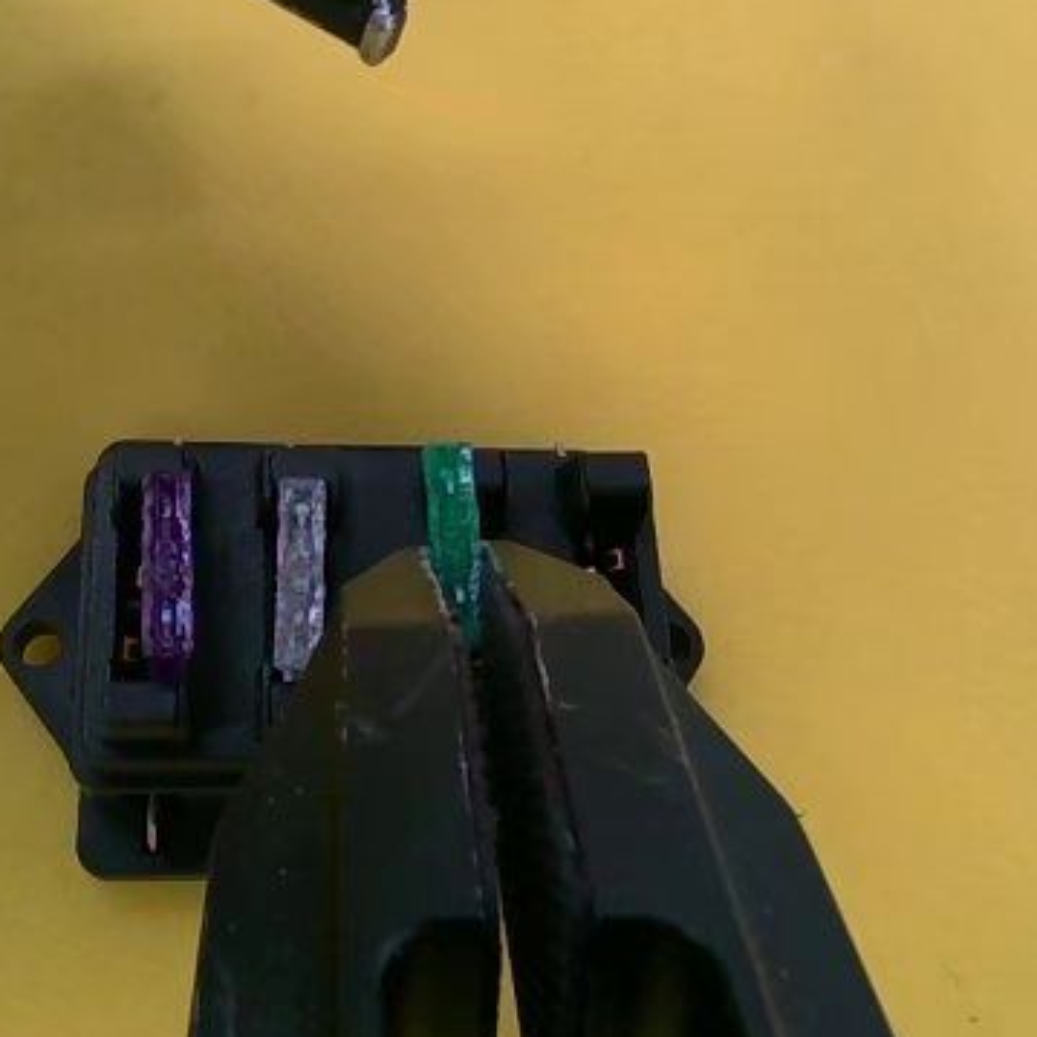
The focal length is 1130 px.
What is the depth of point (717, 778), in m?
0.067
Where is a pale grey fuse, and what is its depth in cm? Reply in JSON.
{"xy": [298, 584], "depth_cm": 12.4}
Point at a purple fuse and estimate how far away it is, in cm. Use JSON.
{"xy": [163, 567], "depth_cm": 12.2}
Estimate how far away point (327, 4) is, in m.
0.099
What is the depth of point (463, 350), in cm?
15.0
